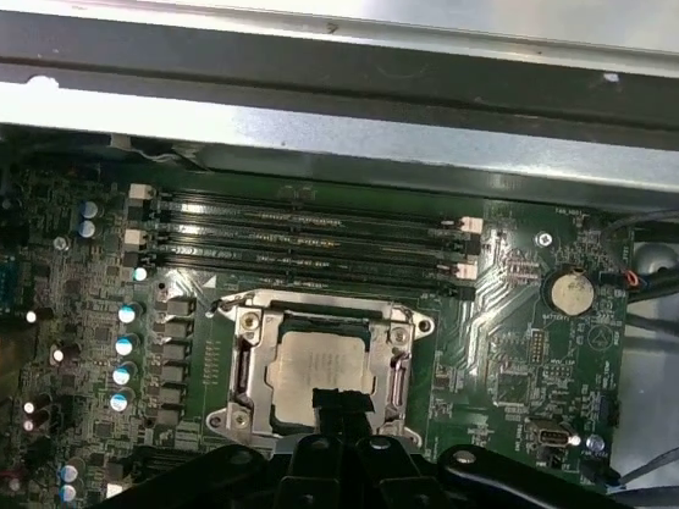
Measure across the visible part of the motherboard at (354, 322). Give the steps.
Physical size ≈ 28.8 cm
Edges: (35, 339), (625, 308)
Size in the image = √((625 - 35)² + (339 - 308)²) = 591 px
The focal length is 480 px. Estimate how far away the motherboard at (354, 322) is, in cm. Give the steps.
Distance = focal length · physical size / size in the image = 480 · 28.8 / 591 = 23.4 cm
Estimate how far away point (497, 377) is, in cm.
23.3
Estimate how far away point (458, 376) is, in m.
0.233
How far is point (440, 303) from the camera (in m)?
0.233
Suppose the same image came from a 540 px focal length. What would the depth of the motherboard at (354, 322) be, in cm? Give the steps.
Distance = focal length · physical size / size in the image = 540 · 28.8 / 591 = 26.3 cm
